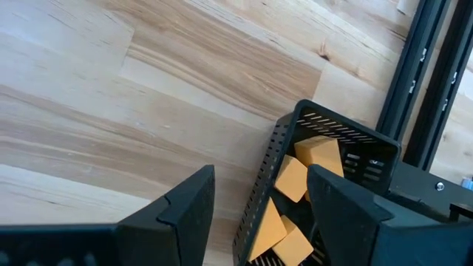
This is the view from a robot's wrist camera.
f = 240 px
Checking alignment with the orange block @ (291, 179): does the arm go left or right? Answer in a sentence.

To center on the orange block @ (291, 179), the arm must translate right.

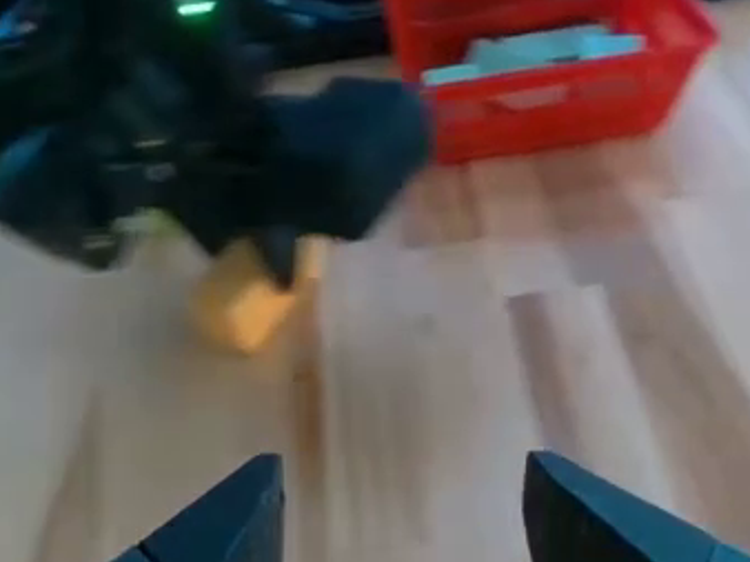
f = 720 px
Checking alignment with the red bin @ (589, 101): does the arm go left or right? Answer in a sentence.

To center on the red bin @ (589, 101), the arm must translate right.

